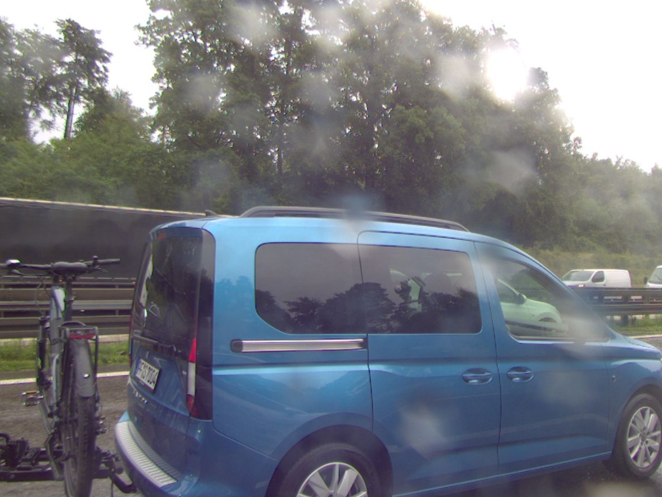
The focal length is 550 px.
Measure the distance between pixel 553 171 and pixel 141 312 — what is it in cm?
7154

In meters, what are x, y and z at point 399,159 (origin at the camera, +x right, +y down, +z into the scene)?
(7.25, -9.04, 59.24)

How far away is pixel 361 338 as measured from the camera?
9.52 feet

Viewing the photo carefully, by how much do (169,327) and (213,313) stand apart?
200 mm

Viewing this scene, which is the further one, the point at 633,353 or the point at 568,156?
the point at 568,156

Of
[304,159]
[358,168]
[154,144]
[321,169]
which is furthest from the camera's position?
[321,169]

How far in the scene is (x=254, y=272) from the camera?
8.93 feet

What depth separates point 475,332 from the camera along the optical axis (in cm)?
328

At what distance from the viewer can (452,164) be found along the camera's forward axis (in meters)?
60.6

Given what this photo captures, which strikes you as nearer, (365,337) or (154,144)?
(365,337)

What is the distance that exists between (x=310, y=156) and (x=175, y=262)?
1768 inches

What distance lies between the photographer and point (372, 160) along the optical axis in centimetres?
4883

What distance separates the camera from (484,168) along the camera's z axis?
187 feet

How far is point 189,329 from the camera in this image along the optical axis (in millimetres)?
2483

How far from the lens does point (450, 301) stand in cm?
330

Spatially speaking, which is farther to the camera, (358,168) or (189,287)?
(358,168)

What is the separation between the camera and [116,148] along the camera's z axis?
151 feet

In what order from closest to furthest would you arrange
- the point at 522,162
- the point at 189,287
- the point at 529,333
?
1. the point at 189,287
2. the point at 529,333
3. the point at 522,162

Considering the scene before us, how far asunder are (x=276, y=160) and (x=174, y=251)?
50.1 m

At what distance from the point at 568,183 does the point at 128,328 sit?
71.7m

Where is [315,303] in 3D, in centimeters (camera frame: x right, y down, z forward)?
(-8, 27, 283)

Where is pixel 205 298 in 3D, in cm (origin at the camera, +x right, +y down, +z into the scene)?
(-57, 22, 252)

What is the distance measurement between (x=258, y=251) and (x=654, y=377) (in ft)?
10.9
